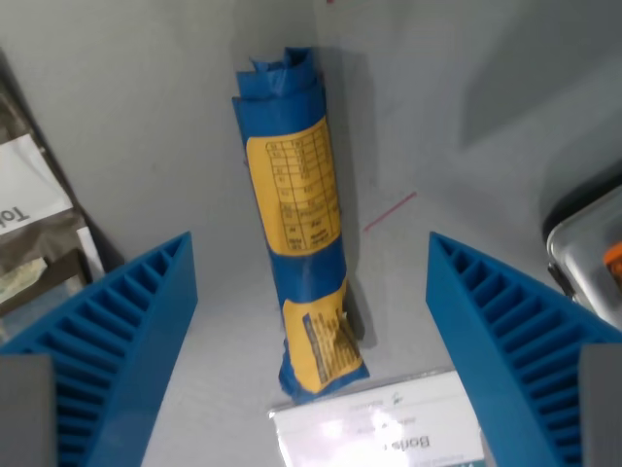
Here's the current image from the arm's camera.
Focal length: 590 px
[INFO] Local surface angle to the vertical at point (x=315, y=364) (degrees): 85°
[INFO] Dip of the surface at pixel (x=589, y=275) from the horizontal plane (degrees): 6°
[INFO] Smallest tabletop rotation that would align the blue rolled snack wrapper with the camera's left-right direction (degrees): 80°
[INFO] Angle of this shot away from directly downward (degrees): 24°
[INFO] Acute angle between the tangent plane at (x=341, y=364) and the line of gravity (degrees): 62°
